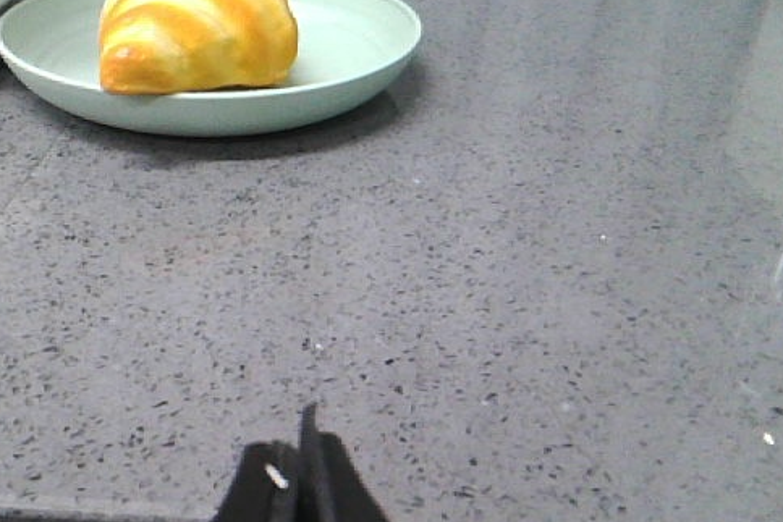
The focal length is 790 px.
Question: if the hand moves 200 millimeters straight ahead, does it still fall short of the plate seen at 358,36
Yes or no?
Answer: Yes.

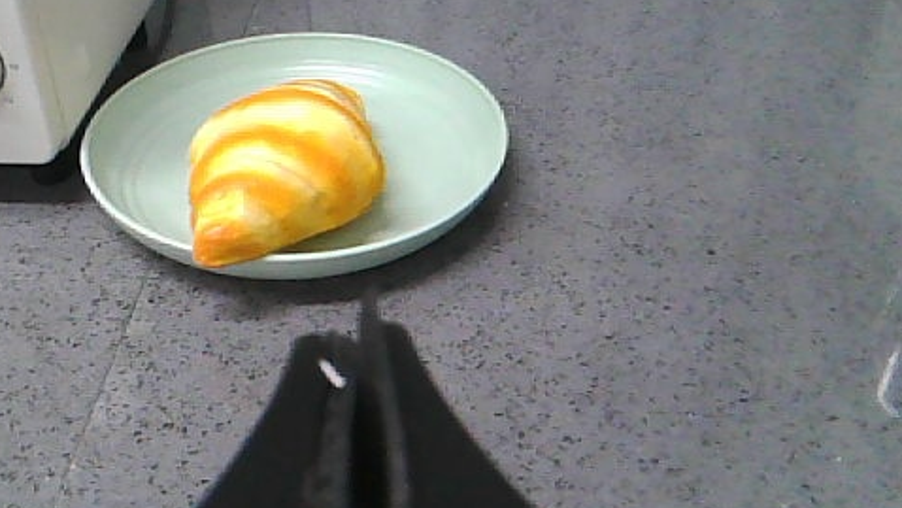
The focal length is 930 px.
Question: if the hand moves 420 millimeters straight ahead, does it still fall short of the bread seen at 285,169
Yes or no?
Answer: No.

